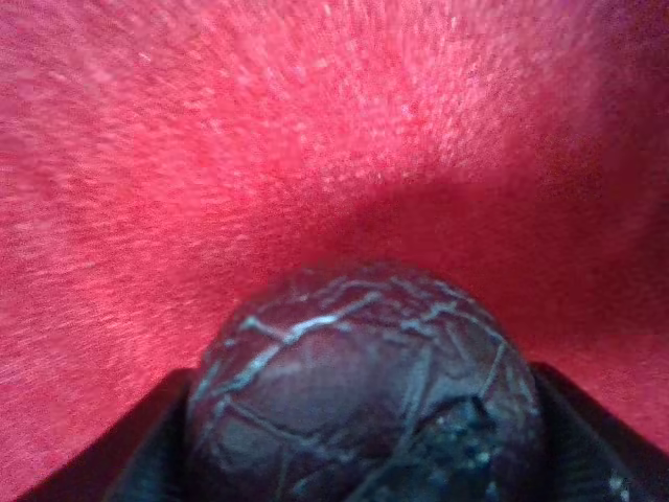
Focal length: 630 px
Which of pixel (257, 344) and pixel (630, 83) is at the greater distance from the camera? pixel (630, 83)
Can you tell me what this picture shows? A dark, rounded object with a creased, shiny surface sits at the bottom of the view in front of a fuzzy red surface.
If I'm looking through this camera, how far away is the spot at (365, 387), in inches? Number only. 3.3
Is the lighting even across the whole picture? No, the upper middle is brightly lit while the right side falls into shadow.
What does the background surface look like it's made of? Soft, fuzzy fabric, like plush or fleece
